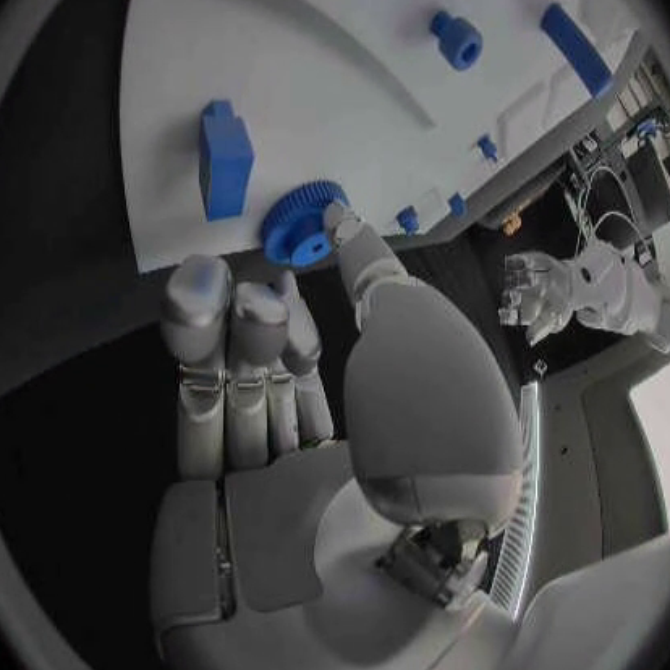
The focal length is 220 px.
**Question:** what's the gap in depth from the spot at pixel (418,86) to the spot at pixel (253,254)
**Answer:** About 8.0 cm.

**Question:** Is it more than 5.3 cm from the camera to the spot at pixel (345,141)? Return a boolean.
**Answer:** True

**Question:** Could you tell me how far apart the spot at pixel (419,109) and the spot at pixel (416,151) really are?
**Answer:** Somewhere around 3.9 cm.

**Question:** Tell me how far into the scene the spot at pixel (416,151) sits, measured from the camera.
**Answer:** About 12.4 cm from the camera.

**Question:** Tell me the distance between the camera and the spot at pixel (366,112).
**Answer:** It's roughly 7.9 cm from the lens.

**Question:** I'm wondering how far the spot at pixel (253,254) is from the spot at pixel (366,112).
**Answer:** approx 11.0 cm

